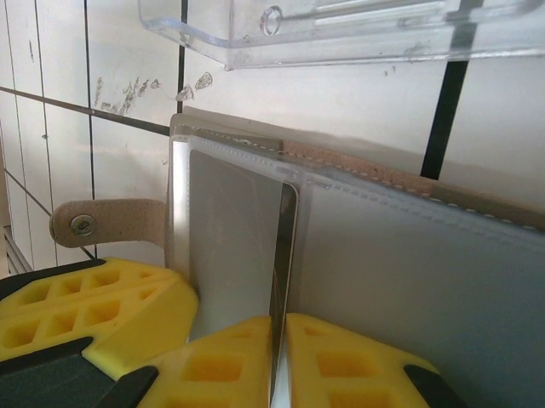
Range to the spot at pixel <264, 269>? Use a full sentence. The spot at pixel <264, 269> has a depth from the camera of 9.5 cm.
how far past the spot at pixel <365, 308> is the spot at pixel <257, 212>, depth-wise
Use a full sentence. Seen from the camera, the spot at pixel <257, 212> lies further off than the spot at pixel <365, 308> by about 2.0 cm.
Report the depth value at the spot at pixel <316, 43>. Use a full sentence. The spot at pixel <316, 43> lies at roughly 8.6 cm from the camera.
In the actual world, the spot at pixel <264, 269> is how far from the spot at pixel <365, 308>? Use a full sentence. The 3D distance between the spot at pixel <264, 269> and the spot at pixel <365, 308> comes to 3.1 cm.
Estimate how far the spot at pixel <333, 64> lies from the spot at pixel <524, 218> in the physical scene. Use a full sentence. Taking depth into account, the spot at pixel <524, 218> and the spot at pixel <333, 64> are 5.4 cm apart.
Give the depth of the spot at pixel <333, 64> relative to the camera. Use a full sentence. The spot at pixel <333, 64> is at a depth of 8.4 cm.
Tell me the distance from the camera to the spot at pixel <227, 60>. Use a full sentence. Measured from the camera, the spot at pixel <227, 60> is 11.0 cm away.
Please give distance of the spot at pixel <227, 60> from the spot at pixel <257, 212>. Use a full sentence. Measured in 3D, the distance from the spot at pixel <227, 60> to the spot at pixel <257, 212> is 5.4 cm.
